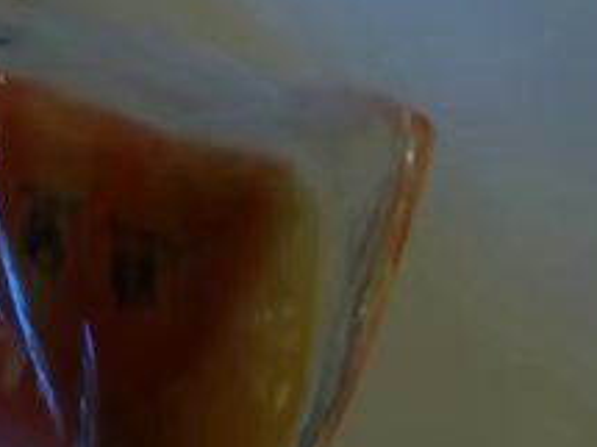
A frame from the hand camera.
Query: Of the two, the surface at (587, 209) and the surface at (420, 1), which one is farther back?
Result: the surface at (587, 209)
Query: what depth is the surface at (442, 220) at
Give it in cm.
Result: The camera is 21.5 centimeters from the surface at (442, 220).
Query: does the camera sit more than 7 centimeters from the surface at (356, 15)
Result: yep
